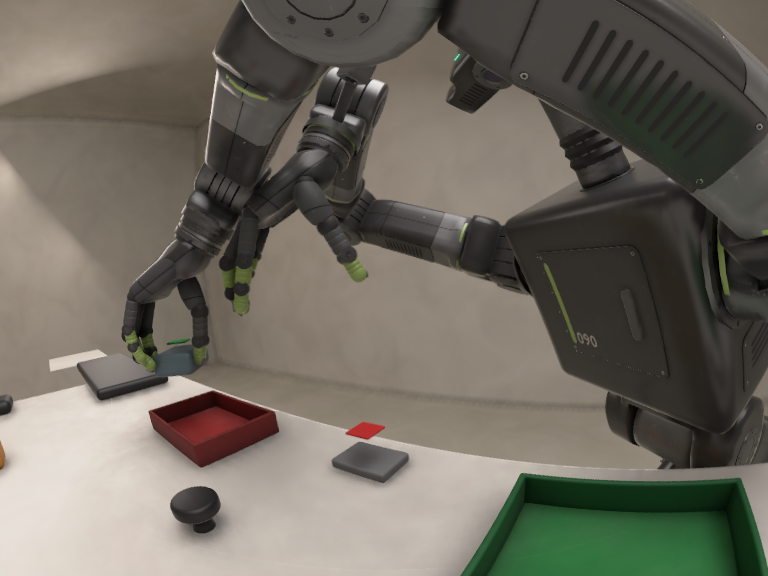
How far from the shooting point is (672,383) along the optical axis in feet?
0.823

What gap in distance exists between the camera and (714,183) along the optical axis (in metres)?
0.108

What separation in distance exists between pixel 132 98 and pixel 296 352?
10.313ft

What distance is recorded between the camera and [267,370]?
3438mm

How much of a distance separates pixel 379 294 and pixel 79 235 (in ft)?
10.375

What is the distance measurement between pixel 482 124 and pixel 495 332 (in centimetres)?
123.7

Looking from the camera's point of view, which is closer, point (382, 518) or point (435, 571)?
point (435, 571)

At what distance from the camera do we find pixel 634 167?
0.292 meters

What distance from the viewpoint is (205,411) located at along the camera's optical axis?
1.485 ft

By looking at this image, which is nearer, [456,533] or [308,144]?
[456,533]

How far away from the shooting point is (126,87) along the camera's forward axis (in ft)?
8.103

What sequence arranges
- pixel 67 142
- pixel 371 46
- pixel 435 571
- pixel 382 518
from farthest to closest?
pixel 67 142 → pixel 382 518 → pixel 435 571 → pixel 371 46

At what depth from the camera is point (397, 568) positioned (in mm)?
170

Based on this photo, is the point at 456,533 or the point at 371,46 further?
the point at 456,533

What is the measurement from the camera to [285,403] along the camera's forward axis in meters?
2.514

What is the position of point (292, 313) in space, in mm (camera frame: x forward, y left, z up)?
(3079, 804, -224)

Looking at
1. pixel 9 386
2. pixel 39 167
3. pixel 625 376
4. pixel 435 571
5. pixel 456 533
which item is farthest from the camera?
pixel 39 167

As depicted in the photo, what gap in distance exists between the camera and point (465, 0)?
9.9 cm

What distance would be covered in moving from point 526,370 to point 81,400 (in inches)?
80.67

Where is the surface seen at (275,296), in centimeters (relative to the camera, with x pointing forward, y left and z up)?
(319.4, 99.7, -7.8)

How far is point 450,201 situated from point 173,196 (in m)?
3.336

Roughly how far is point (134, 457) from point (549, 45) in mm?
495

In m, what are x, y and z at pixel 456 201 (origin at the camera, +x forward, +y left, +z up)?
(2.083, -0.436, 0.520)
